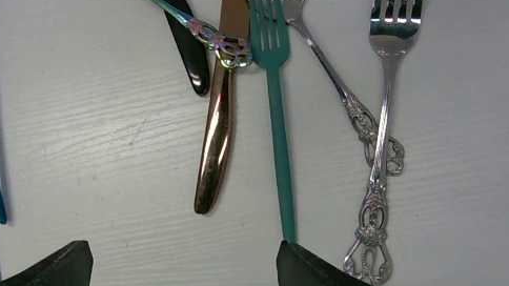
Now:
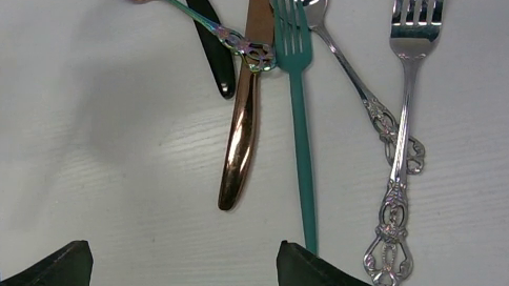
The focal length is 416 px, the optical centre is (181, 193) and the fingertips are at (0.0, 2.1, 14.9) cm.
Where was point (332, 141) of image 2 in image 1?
[311, 141]
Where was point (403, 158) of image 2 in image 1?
[382, 159]
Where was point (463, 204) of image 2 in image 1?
[441, 205]
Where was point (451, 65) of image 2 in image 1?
[430, 63]
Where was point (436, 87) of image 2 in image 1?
[415, 85]
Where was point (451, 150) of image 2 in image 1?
[430, 151]
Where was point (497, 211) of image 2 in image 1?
[475, 213]
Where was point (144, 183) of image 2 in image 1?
[115, 185]
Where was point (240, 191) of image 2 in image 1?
[217, 194]
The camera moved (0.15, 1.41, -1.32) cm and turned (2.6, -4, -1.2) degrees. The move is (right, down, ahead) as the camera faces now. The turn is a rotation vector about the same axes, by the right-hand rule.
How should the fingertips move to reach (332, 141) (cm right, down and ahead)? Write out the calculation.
In image 1: (311, 141)
Lens distortion: small
With the camera's turn undone = (311, 141) rotated by (-2.6, 4, 1.2) degrees = (344, 162)
Parallax in y = 162 - 141 = 21 px
Pixels from centre = 162 - 193 = -31 px
Depth = (focal length * move down - pixels from centre * move ahead) / parallax = (416 * 1.41 - (-31) * (-1.32)) / 21 = (586.56 - 40.92) / 21 = 545.64 / 21 = 26.0 cm
Right of the camera = (x - centre x) * depth / focal length = (332 - 181) * 26.0 / 416 = 9.4 cm
Down from the camera = (y - centre y) * depth / focal length = (141 - 193) * 26.0 / 416 = -3.2 cm
Offset = (right, down, depth) - fingertips = (9.4, -3.2, 26.0) - (0.0, 2.1, 14.9) = (9.4, -5.3, 11.1) cm
Is that point where the fingertips would close? no
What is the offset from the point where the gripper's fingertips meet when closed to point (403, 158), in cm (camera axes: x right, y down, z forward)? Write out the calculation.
In image 1: (382, 159)
Lens distortion: small
With the camera's turn undone = (382, 159) rotated by (-2.6, 4, 1.2) degrees = (419, 182)
Parallax in y = 182 - 158 = 24 px
Pixels from centre = 182 - 193 = -11 px
Depth = (focal length * move down - pixels from centre * move ahead) / parallax = (416 * 1.41 - (-11) * (-1.32)) / 24 = (586.56 - 14.52) / 24 = 572.04 / 24 = 23.8 cm
Right of the camera = (x - centre x) * depth / focal length = (403 - 181) * 23.8 / 416 = 12.7 cm
Down from the camera = (y - centre y) * depth / focal length = (158 - 193) * 23.8 / 416 = -2.0 cm
Offset = (right, down, depth) - fingertips = (12.7, -2.0, 23.8) - (0.0, 2.1, 14.9) = (12.7, -4.1, 8.9) cm
Is that point where the fingertips would close? no
